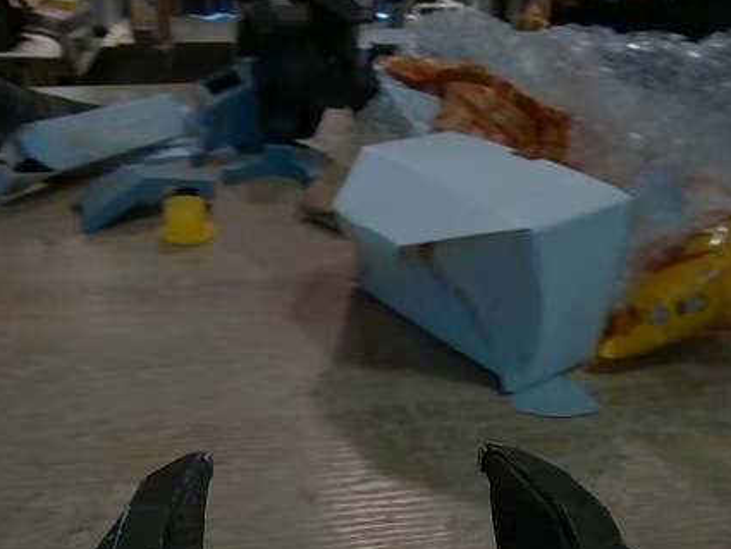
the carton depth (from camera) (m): 0.219
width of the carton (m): 0.098
